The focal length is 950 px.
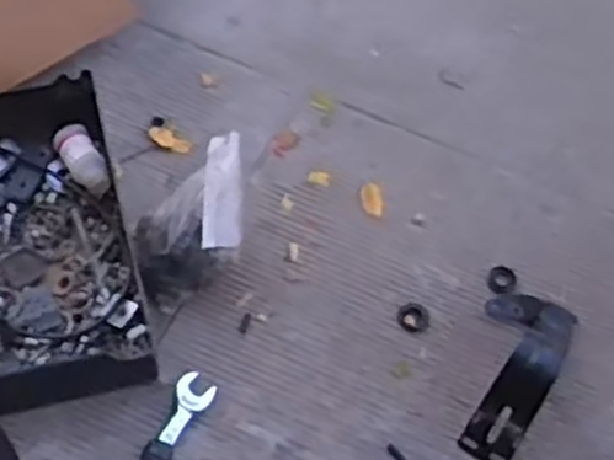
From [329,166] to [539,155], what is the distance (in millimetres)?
223

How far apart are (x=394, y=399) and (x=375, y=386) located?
2.1cm

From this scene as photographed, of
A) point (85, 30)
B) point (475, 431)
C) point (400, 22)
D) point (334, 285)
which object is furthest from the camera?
point (400, 22)

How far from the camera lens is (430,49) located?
1.151 metres

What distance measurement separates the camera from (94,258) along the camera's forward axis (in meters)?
0.949

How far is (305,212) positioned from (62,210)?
0.254 meters

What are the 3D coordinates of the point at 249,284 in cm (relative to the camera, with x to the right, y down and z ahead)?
(-5.9, 5.6, 96.3)

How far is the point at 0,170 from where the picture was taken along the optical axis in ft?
3.243

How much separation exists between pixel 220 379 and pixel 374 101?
380 mm

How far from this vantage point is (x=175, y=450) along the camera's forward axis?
2.821ft

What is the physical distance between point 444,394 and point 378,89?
37.8 centimetres

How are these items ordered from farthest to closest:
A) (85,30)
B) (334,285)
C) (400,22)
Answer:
(400,22) > (85,30) > (334,285)

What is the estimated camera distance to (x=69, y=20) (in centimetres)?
104.0

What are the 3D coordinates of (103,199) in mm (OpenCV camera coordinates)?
(-209, -31, 976)

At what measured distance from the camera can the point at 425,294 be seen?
37.85 inches

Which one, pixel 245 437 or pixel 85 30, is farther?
pixel 85 30

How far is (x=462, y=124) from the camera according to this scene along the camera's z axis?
1.074 meters

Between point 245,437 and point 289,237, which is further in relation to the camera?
point 289,237

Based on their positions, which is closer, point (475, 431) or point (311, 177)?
point (475, 431)

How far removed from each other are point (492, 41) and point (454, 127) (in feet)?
0.525

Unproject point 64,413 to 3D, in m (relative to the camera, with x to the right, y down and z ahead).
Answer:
(-0.228, 0.173, 0.882)

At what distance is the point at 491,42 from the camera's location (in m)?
1.168

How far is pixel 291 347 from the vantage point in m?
0.931
